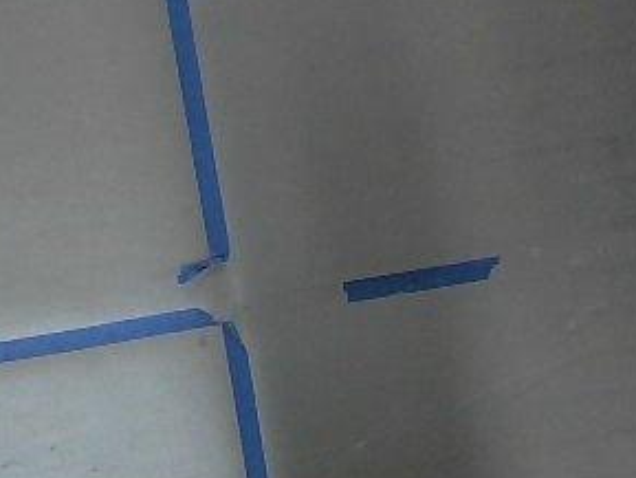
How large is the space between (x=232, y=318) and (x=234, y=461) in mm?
71

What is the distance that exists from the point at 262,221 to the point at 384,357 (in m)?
0.089

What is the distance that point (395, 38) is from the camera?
0.499 metres

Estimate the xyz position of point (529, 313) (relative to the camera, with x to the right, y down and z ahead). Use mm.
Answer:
(101, 37, 504)

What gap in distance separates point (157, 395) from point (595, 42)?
0.267 metres

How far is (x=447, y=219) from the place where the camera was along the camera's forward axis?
0.501m

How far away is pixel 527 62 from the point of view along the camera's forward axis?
19.86 inches

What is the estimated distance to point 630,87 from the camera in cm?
50.8

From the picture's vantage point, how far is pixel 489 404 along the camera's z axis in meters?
0.502

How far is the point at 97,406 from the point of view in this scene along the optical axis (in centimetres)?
48.6

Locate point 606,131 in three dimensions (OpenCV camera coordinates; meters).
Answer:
(0.135, -0.050, 0.508)

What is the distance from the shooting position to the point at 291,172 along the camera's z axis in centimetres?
49.5

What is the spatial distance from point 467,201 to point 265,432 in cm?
14.8

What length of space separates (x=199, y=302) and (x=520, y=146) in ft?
0.559

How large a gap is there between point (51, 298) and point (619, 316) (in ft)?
0.900

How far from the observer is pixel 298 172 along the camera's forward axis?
0.495 m

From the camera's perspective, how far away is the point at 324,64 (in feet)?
1.628

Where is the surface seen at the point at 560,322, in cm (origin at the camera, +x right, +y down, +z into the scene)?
(11.6, 4.1, 50.5)
